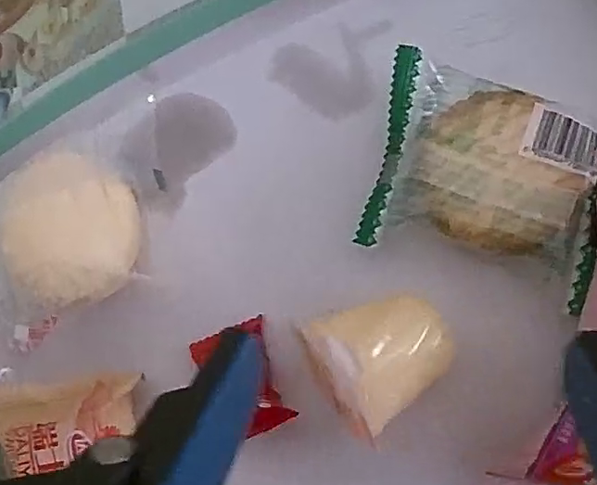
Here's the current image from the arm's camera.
Q: In this picture, how far from the camera is point (x=225, y=228)?
A: 8.1 in.
Q: In this picture, how far from the camera is the pale jelly cup at (x=383, y=358)?
A: 5.7 in.
Q: In this picture, how far from the camera is the green-edged cracker pack at (x=489, y=172)?
A: 6.1 in.
Q: In this picture, how far from the camera is point (x=367, y=207)?
A: 7.1 in.
Q: In this picture, how far from the camera is point (x=137, y=103)?
A: 8.9 in.
Q: In this picture, how far from the camera is point (x=141, y=276)?
A: 8.4 in.
Q: What distance separates point (x=341, y=160) from the camera?
A: About 7.7 in from the camera.
